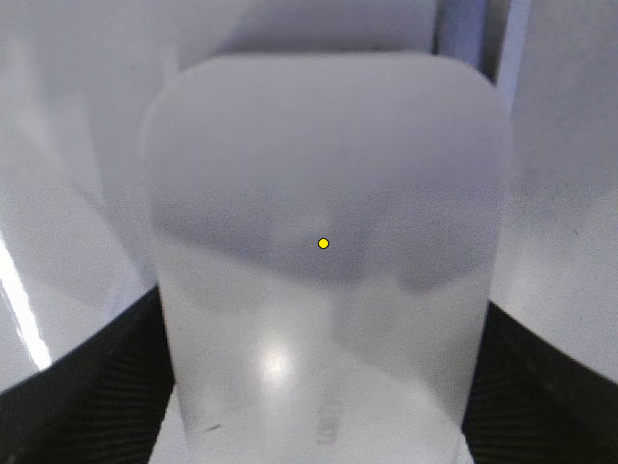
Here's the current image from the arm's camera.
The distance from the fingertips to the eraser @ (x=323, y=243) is 4 cm.
